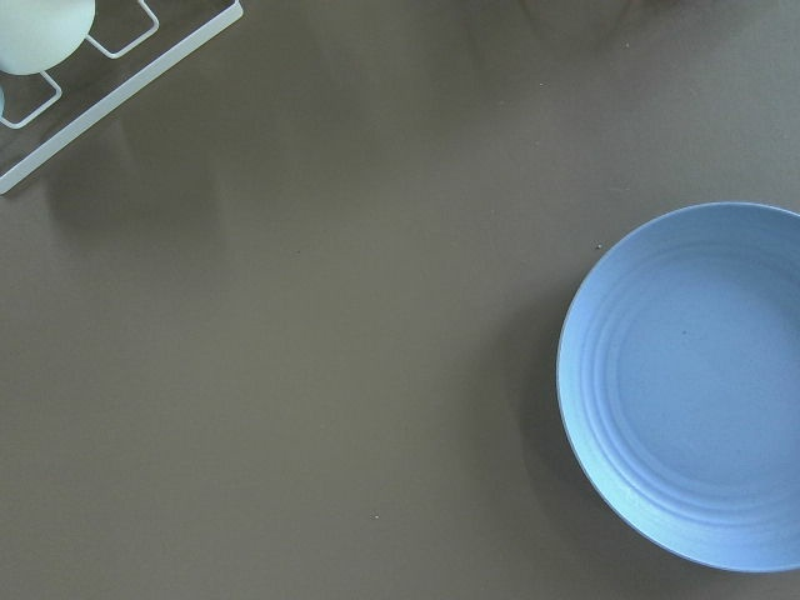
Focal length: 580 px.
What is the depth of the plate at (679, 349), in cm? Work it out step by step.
Real size ~ 21.0 cm
Opposite edges: (678, 210), (678, 554)
Size in the image = 554 - 210 = 344 px
Depth = focal length * real size / size in the image = 580 * 21.0 / 344 = 35.4 cm
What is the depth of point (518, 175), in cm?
40.9
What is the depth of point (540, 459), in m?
0.382
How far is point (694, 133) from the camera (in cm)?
40.6
